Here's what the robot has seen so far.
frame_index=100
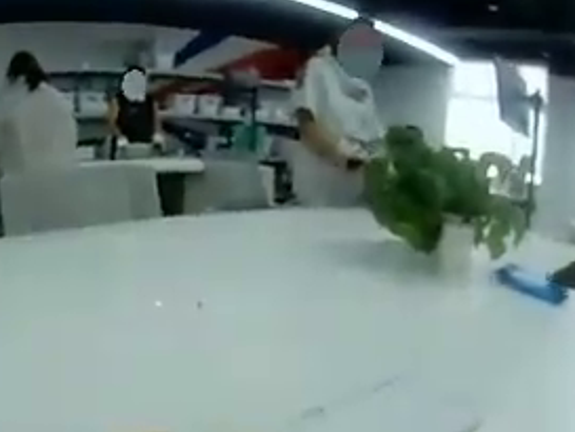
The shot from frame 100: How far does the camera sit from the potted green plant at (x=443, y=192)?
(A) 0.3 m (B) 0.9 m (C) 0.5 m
(B)
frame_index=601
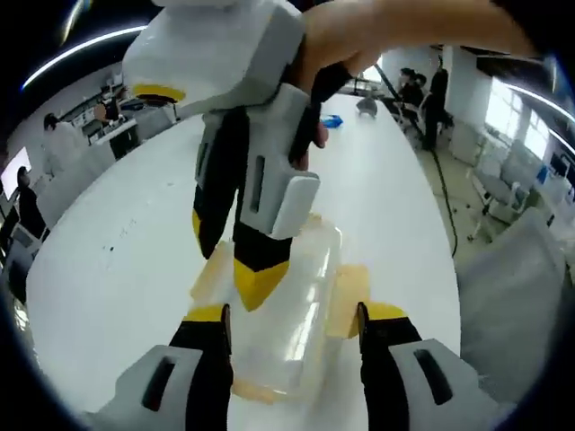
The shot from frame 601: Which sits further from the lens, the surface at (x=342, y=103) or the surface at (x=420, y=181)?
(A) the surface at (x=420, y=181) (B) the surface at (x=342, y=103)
(B)
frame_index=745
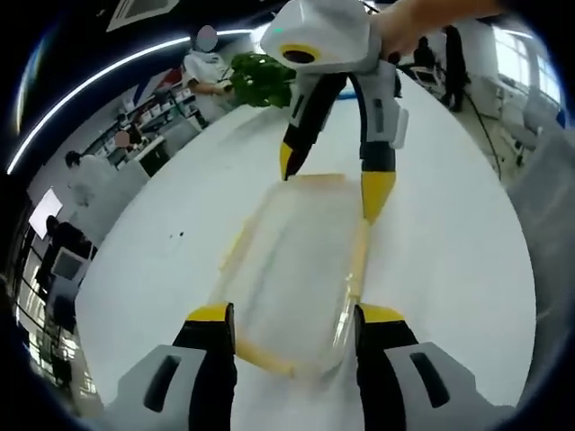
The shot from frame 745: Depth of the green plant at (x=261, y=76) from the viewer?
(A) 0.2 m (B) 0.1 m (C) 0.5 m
(C)
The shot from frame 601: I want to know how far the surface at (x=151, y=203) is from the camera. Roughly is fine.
0.3 m
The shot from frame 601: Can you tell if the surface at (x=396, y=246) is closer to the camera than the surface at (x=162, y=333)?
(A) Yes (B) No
(B)
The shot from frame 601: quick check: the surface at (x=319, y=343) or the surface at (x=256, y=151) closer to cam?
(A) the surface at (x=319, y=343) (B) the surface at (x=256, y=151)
(B)
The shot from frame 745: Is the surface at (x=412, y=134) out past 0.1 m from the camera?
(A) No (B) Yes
(B)
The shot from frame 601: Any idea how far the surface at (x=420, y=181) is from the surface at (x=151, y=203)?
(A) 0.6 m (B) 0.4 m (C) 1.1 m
(A)
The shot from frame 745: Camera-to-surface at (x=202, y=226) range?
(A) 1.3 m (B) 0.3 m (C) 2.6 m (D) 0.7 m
(B)
